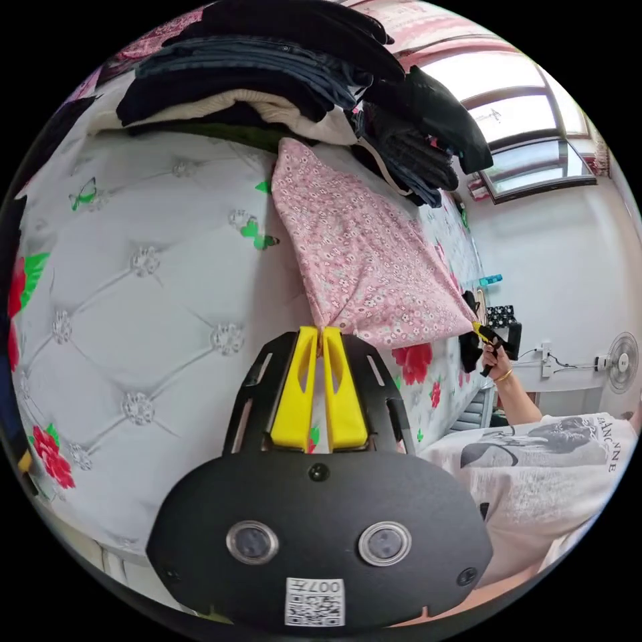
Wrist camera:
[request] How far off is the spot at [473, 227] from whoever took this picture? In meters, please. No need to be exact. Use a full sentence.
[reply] The spot at [473, 227] appears at a camera distance of 1.34 meters.
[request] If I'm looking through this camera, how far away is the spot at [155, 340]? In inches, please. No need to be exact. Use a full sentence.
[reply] Along the camera's viewing axis, the spot at [155, 340] is 5 inches out.
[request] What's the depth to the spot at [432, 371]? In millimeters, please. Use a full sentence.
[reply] The spot at [432, 371] sits 414 millimeters from the camera.
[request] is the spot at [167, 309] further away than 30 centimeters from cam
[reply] no
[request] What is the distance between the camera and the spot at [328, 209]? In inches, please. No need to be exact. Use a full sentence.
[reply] The depth of the spot at [328, 209] is 10 inches.
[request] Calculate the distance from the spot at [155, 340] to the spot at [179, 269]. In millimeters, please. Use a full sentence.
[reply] The spot at [179, 269] lies at a distance from the spot at [155, 340] of about 68 millimeters.
